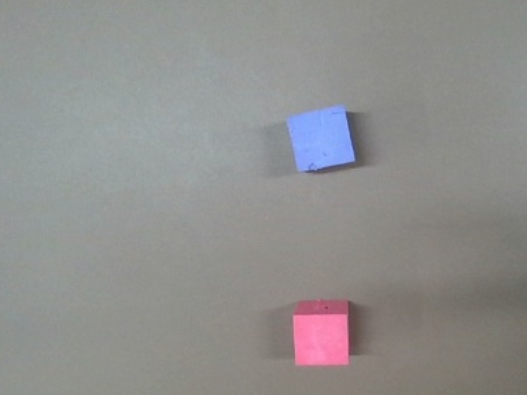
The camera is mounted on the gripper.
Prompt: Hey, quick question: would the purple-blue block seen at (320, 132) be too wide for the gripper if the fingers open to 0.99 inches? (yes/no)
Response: yes

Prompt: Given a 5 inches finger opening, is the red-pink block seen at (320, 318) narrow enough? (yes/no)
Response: yes

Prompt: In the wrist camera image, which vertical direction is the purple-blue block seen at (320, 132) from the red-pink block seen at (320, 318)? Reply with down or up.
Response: up

